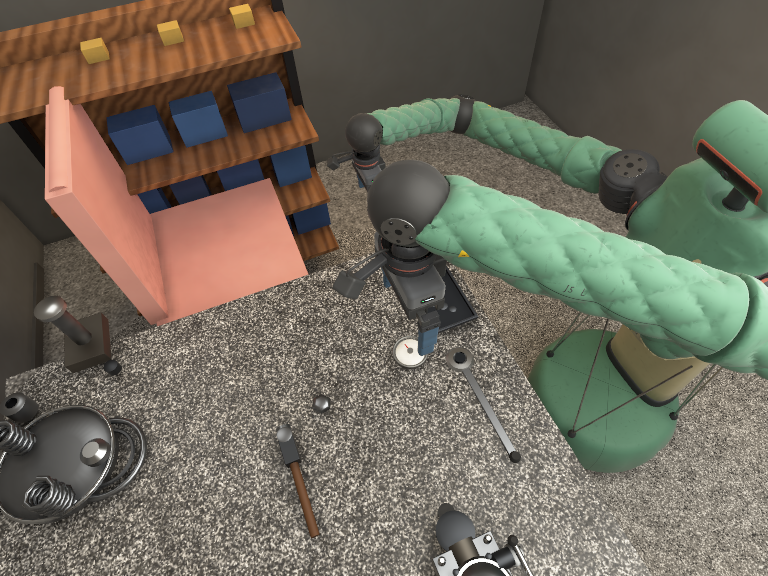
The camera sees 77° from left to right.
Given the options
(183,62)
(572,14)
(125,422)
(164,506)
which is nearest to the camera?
(164,506)

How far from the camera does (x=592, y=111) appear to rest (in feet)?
8.795

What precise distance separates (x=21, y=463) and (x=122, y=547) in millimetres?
329

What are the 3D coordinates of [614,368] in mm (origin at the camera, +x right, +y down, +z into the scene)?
(865, 302, 1825)

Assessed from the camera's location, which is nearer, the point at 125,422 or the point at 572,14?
the point at 125,422

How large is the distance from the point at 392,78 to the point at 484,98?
68.1cm

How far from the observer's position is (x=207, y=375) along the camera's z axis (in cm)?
126.5

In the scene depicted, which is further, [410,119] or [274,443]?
[410,119]

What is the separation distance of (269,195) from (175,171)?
340mm

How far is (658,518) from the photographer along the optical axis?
5.652 ft

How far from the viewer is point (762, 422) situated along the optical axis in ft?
6.236

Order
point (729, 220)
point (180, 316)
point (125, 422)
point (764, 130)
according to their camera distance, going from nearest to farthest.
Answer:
1. point (764, 130)
2. point (729, 220)
3. point (125, 422)
4. point (180, 316)

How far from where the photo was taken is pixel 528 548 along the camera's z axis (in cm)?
100.2

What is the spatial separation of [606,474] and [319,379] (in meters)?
1.239

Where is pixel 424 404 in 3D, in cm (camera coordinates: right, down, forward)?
(9.9, 28.6, 119.2)

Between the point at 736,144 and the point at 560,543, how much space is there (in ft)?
2.761

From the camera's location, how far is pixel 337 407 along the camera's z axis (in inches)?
47.16

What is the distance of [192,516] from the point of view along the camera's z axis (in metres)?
1.068

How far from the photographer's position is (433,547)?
39.81 inches

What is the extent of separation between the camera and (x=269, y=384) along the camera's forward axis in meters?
1.242

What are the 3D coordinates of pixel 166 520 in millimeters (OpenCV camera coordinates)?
(-477, 510, 1066)

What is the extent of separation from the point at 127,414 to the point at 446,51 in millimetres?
2389

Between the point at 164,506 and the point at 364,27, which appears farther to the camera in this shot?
the point at 364,27
